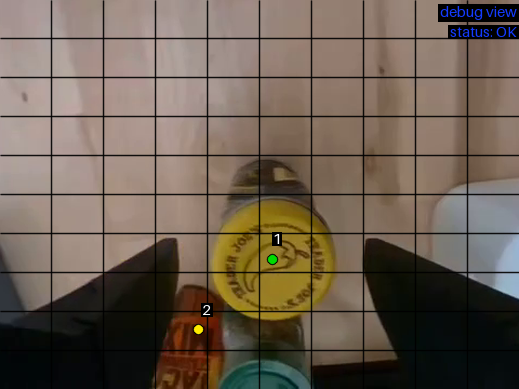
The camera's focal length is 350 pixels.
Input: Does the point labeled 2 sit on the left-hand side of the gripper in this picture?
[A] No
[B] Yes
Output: [B]
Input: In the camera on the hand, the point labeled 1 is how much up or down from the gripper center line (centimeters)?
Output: down by 1.1 centimetres
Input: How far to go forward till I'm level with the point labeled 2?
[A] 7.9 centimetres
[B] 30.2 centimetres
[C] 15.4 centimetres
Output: [A]
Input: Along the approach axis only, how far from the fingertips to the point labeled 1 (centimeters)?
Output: 1.9 centimetres
